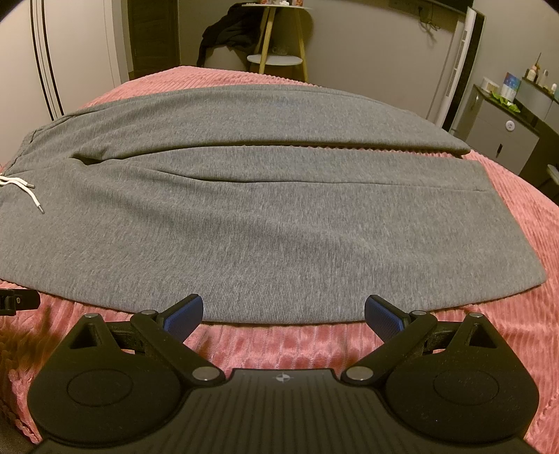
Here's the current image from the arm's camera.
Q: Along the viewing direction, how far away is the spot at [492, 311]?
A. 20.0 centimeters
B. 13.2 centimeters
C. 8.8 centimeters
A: A
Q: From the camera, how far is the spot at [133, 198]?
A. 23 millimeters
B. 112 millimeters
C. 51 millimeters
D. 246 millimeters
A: D
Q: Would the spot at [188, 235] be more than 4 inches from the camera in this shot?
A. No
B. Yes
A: B
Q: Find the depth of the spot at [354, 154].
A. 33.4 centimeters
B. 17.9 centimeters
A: A
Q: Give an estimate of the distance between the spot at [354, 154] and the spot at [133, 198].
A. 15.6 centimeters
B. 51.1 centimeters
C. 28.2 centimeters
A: C
